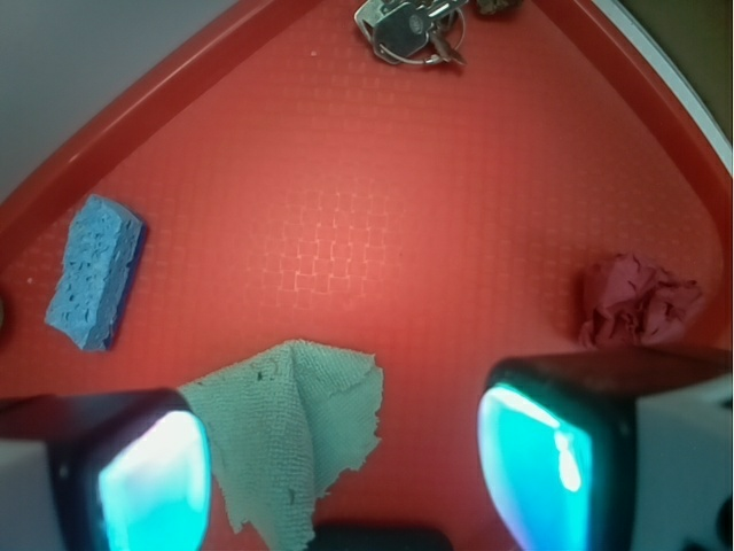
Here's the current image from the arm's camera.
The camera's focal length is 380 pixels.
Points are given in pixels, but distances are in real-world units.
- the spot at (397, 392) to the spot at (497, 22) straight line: 20.7 cm
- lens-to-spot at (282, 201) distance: 19.2 cm
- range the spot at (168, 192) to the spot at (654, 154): 26.5 cm
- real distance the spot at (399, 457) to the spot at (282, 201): 14.1 cm
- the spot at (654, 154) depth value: 19.7 cm
